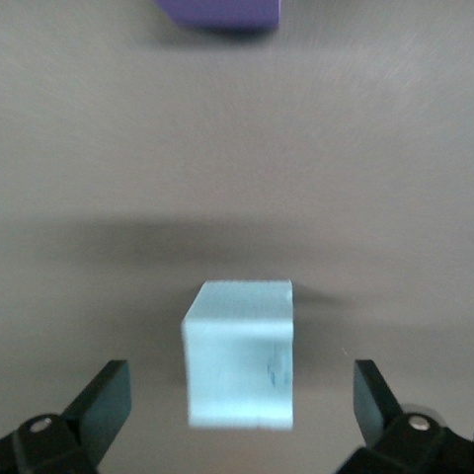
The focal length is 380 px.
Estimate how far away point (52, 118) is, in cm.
22.2
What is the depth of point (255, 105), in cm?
21.3
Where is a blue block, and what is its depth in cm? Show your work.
Position in the image: (240, 355)
Opposite edges: (185, 355), (292, 355)
Size in the image = 292 - 185 = 107 px
True size ≈ 4.4 cm
Depth = focal length · true size / size in the image = 380 · 4.4 / 107 = 15.6 cm
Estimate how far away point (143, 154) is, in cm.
22.3
